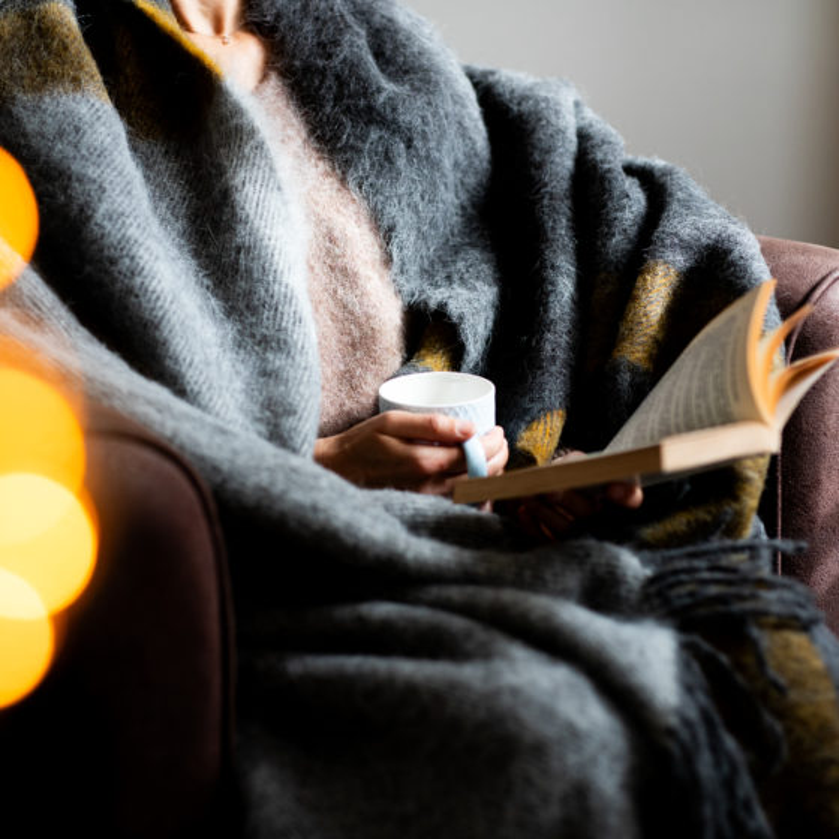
The mug rim: how long?
(A) 17.9 centimeters (B) 8.5 centimeters
=> B
Determine the distance from the white ceramic mug near 448,403 to the mug rim near 441,375.
(A) 10.6 centimeters (B) 5.0 centimeters (C) 2.4 centimeters
=> B
Can you tell how far the white ceramic mug is from the camera?
(A) 92.3 centimeters (B) 339.4 centimeters (C) 177.0 centimeters
=> A
